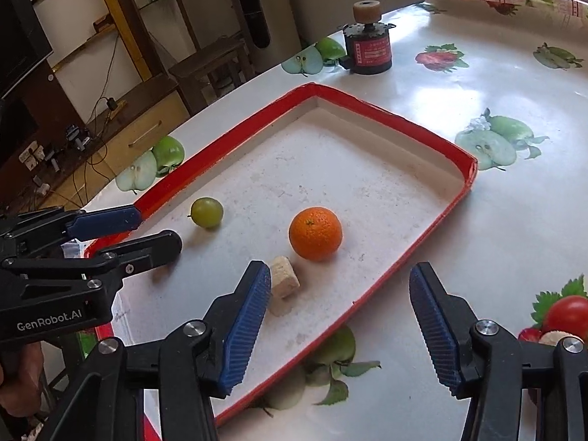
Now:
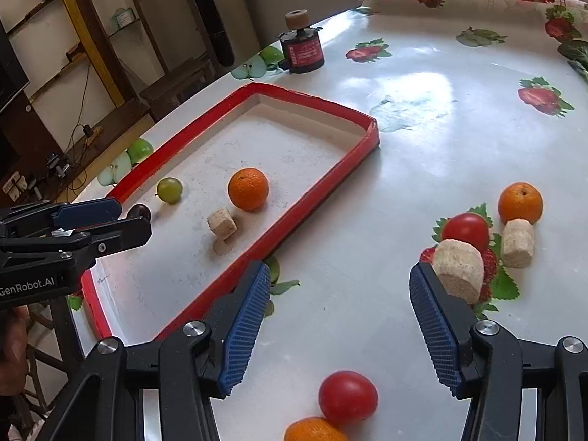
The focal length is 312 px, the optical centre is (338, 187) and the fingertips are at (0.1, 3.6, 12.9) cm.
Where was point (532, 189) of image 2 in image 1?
out of view
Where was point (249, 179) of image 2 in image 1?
[321, 226]
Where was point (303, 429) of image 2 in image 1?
out of view
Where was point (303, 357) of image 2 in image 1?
out of view
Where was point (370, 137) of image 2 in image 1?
[470, 182]
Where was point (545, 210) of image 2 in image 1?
out of view
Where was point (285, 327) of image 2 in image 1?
[361, 416]
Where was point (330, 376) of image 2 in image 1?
out of view
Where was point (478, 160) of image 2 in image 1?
[575, 220]
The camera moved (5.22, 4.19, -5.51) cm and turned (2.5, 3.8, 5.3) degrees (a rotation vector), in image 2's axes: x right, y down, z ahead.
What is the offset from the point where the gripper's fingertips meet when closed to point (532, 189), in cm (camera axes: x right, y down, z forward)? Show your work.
In image 1: out of view, so can't triangulate
Estimated depth ≈ 19.5 cm
Right of the camera ≈ 14.1 cm
Down from the camera ≈ 0.1 cm
From the fingertips = (right, down, depth) - fingertips = (14.1, 0.1, 19.5) - (0.1, 3.6, 12.9) = (14.0, -3.5, 6.6) cm
Would the fingertips close on that exact spot? no
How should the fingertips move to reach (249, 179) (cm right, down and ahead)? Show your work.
In image 1: (321, 226)
Lens distortion: small
Without the rotation = (321, 226) rotated by (-2.5, -3.8, -5.3) degrees = (304, 243)
Parallax in y = 243 - 179 = 64 px
Pixels from centre = 243 - 187 = 56 px
Depth = (focal length × move down - pixels from centre × move ahead) / parallax = (312 × 4.19 - 56 × (-5.51)) / 64 = (1307.28 - (-308.56)) / 64 = 1615.84 / 64 = 25.2 cm
Right of the camera ≈ -7.4 cm
Down from the camera ≈ -0.7 cm
From the fingertips = (right, down, depth) - fingertips = (-7.4, -0.7, 25.2) - (0.1, 3.6, 12.9) = (-7.5, -4.3, 12.3) cm
Would the fingertips close on that exact spot? no
